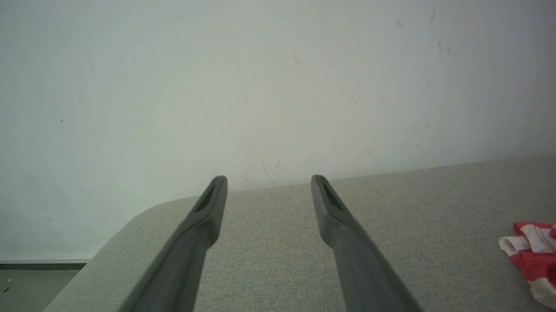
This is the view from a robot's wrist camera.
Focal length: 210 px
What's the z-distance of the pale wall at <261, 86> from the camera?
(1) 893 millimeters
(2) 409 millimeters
(2)
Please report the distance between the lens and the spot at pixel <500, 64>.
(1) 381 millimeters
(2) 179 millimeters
(1)
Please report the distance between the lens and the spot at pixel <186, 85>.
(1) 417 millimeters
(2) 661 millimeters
(1)
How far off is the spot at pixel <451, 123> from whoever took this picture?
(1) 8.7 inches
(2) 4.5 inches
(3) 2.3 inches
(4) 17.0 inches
(4)
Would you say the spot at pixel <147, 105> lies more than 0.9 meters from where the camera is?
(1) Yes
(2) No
(2)
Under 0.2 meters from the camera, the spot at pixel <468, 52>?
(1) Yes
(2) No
(2)
